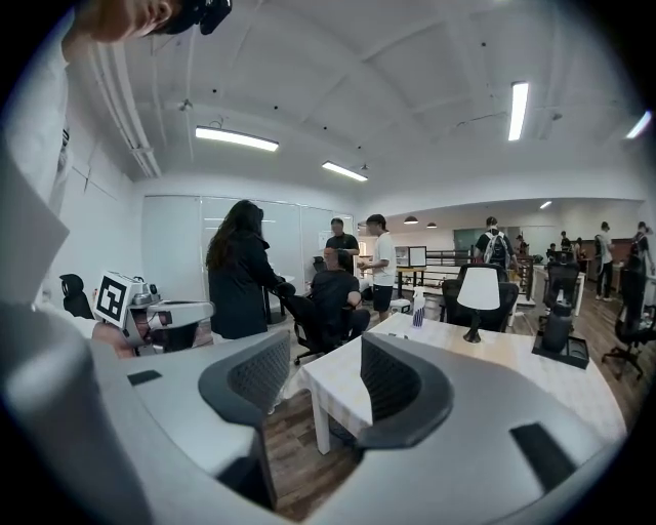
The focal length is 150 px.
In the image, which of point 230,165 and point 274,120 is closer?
point 274,120

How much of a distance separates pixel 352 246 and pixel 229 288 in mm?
2215

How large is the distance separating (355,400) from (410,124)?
405.5cm

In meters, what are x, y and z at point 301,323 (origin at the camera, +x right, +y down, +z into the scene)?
(-0.217, 0.586, 1.337)

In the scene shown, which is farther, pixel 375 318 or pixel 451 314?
pixel 375 318

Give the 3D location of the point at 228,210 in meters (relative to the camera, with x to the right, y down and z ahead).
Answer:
(-1.976, -0.975, 2.767)

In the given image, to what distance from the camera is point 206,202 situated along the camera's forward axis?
8.216 ft

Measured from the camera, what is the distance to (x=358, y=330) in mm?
1491

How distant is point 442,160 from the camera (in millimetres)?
2815

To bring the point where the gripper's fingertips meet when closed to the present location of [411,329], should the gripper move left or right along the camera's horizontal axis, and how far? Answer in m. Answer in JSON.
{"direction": "right", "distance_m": 0.500}

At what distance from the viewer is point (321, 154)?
3322 millimetres

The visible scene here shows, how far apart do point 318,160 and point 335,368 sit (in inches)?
165.91

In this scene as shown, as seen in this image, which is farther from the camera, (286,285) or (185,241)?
(185,241)

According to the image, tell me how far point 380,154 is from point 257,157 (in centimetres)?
304.2

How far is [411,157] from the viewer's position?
11.143 feet

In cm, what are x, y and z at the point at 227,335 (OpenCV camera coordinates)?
(-59.1, 46.1, 78.3)

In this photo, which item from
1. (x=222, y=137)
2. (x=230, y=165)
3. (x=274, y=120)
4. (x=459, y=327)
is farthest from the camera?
(x=230, y=165)

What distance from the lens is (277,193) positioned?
336.0 centimetres

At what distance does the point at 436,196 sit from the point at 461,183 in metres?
0.675

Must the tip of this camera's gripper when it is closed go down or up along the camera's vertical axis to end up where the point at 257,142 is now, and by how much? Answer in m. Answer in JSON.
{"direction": "up", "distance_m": 1.746}

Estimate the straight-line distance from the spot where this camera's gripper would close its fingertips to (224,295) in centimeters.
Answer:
92.0

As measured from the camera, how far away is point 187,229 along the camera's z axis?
91.94 inches

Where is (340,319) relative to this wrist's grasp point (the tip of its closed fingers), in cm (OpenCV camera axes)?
(14.6, 50.9, 127.3)

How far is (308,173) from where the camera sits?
12.453ft

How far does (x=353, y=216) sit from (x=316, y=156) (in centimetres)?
218.0

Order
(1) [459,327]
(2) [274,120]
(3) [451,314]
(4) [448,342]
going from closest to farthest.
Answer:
(4) [448,342], (1) [459,327], (3) [451,314], (2) [274,120]

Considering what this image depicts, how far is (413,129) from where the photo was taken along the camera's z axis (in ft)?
8.036
